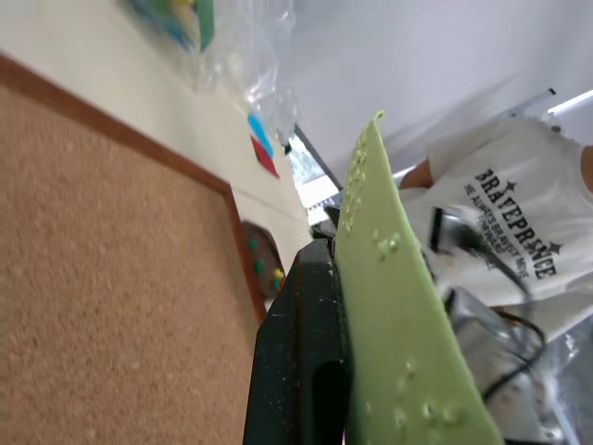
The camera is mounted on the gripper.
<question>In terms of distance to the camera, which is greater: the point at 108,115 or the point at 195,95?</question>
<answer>the point at 195,95</answer>
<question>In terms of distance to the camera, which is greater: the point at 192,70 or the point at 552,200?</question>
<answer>the point at 552,200</answer>
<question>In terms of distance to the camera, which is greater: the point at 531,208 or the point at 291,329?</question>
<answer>the point at 531,208</answer>
